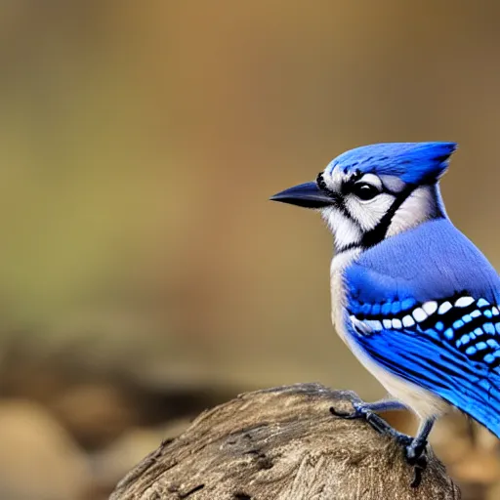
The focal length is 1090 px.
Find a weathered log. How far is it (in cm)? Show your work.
Pixel: (283, 454)
Edges: (143, 460), (433, 454)
Apparent size = sqrt((433 - 143)**2 + (460 - 454)**2) = 290 px
Real size ~ 12.5 cm
Distance from the camera = focal length * real size / apparent size = 1090 * 12.5 / 290 = 47.0 cm
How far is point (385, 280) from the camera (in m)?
0.475
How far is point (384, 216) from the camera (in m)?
0.485
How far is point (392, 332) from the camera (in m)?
0.466
